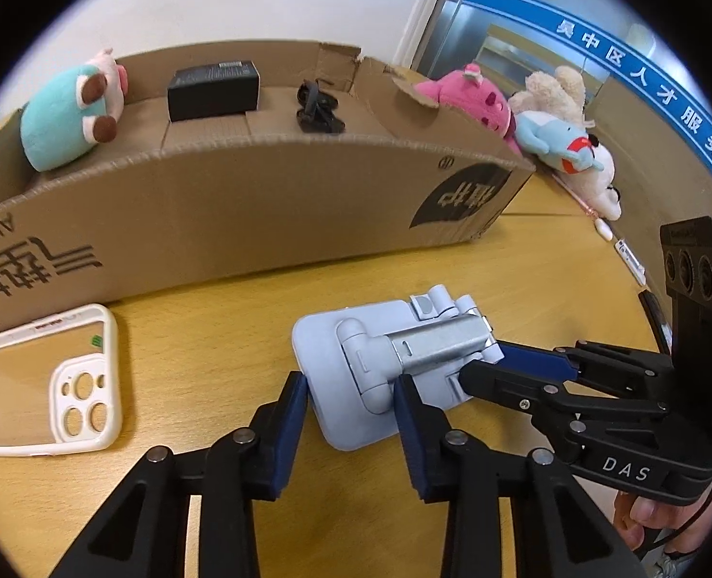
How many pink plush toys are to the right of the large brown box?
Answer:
One
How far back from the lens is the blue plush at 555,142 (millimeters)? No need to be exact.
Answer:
Estimated at 375 mm.
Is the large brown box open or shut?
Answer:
The large brown box is open at the top.
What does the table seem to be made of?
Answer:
Wood or wood-effect board
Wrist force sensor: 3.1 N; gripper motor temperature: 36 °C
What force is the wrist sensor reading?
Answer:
The wrist force sensor reads 3.1 N.
